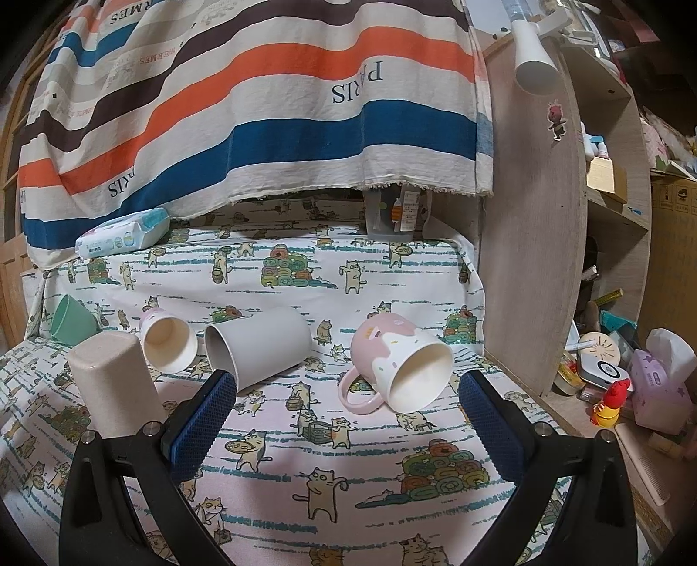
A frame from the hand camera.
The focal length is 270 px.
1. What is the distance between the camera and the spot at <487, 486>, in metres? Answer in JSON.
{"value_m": 0.149}
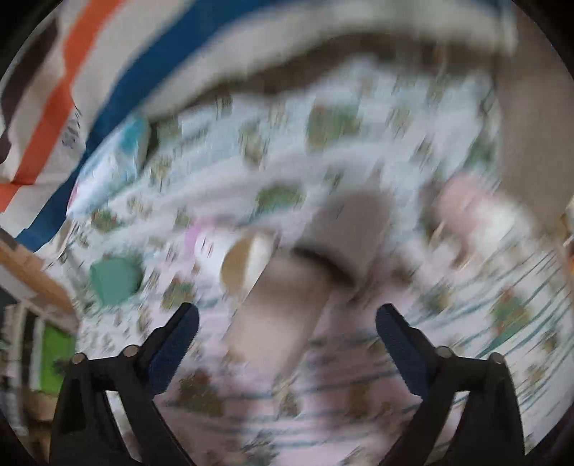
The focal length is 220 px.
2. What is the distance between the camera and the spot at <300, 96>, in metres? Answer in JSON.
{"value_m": 0.223}
